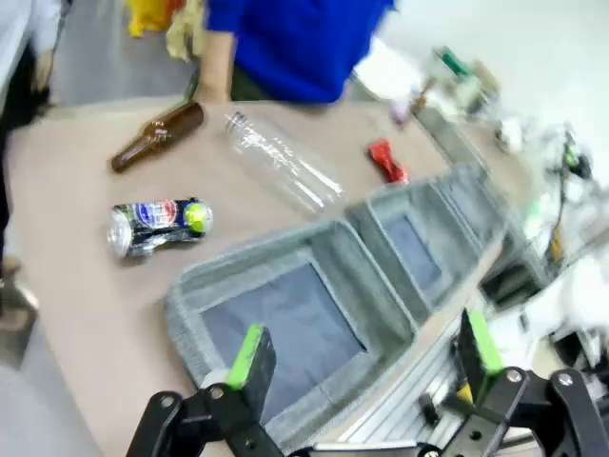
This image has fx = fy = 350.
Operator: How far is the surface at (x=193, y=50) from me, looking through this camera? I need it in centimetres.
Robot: The depth is 198.4 centimetres.
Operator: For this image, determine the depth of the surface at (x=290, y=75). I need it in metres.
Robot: Around 0.707 metres.
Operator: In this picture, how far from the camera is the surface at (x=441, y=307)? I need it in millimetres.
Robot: Depth: 519 millimetres.
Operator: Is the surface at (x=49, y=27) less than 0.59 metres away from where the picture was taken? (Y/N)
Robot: Y
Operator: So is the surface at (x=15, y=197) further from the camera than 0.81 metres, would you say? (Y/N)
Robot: N
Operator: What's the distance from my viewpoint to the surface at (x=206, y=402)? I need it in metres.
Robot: Roughly 0.098 metres from the viewpoint.
